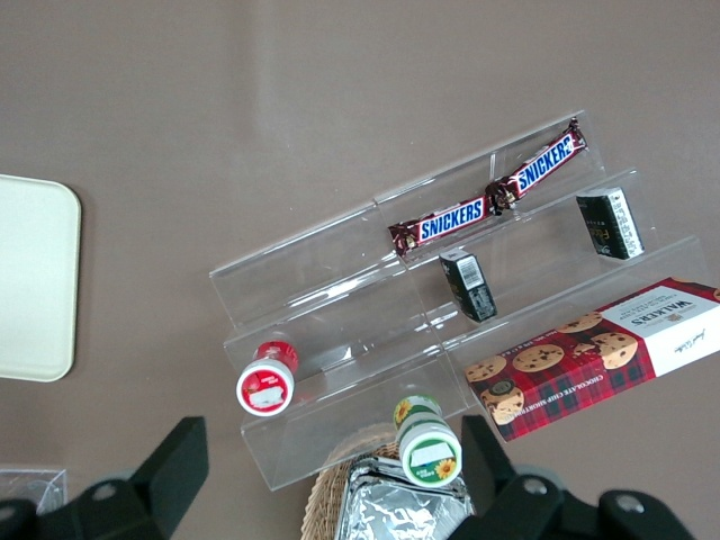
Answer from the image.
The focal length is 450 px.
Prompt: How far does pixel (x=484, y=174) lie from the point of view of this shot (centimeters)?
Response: 57.6 cm.

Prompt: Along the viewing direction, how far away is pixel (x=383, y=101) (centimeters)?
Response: 56.0 cm.

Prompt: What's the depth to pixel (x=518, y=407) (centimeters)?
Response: 37.5 cm.

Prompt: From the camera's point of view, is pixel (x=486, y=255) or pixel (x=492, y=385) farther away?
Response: Pixel (x=486, y=255).

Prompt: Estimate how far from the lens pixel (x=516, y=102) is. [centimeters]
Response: 57.1 cm.

